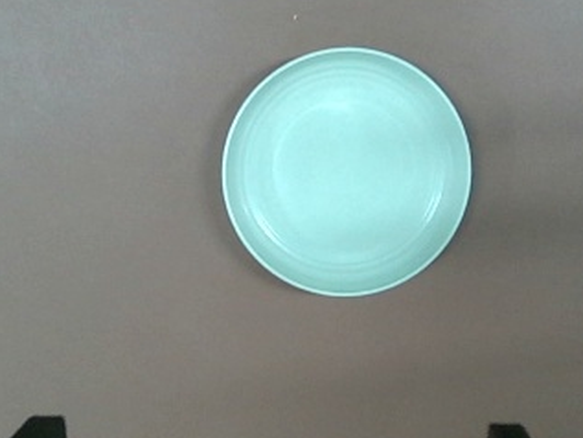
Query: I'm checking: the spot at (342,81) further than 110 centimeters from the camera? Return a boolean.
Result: False
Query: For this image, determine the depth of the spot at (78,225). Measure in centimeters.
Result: About 56.1 centimeters.
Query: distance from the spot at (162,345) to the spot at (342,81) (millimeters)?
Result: They're about 250 millimeters apart.
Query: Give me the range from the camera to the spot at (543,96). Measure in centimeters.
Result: 53.6 centimeters, roughly.
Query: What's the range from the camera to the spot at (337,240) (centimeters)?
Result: Maybe 55.4 centimeters.
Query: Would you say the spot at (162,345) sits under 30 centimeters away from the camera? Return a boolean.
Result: False
